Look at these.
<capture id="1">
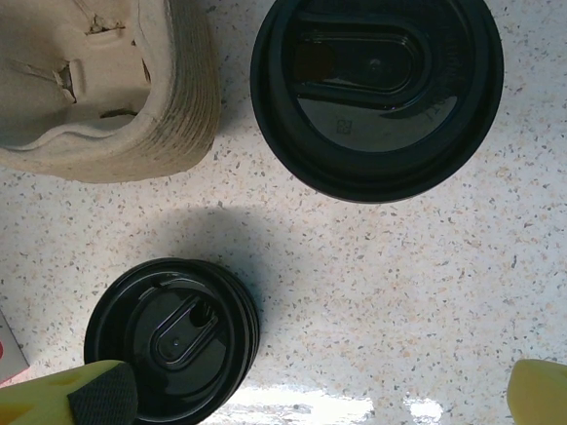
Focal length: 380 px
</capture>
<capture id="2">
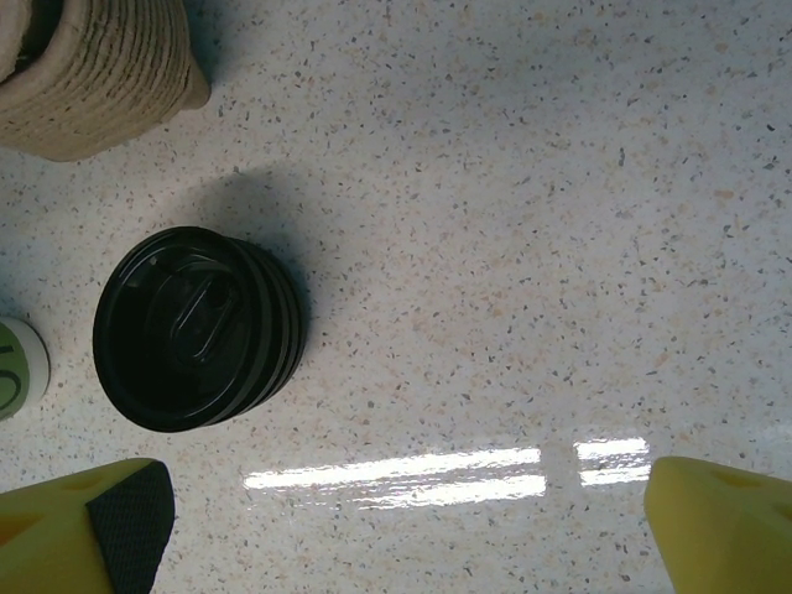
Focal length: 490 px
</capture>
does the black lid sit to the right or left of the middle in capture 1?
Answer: Right.
